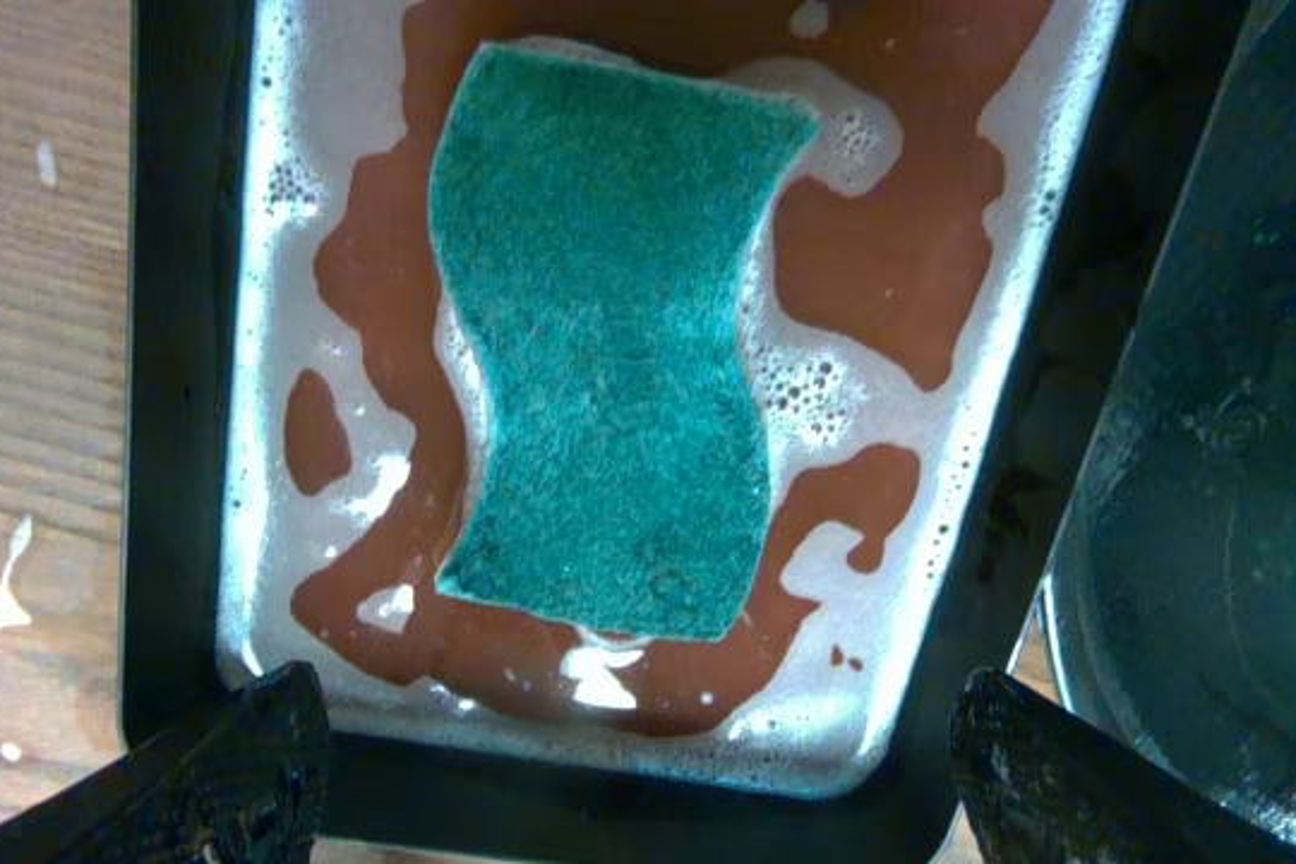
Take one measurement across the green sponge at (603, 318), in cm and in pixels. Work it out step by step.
True size ≈ 12.9 cm
Edge pixels: (566, 623), (634, 65)
Size in pixels = sqrt((634 - 566)^2 + (623 - 65)^2) = 562 px
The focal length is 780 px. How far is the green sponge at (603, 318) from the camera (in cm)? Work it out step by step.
Distance from the camera = focal length * true size / size in pixels = 780 * 12.9 / 562 = 17.9 cm
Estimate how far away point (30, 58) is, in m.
0.17
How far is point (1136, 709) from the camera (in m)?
0.21
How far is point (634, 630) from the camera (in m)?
0.20
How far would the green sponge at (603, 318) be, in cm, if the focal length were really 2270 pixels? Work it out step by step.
Distance from the camera = focal length * true size / size in pixels = 2270 * 12.9 / 562 = 52.1 cm
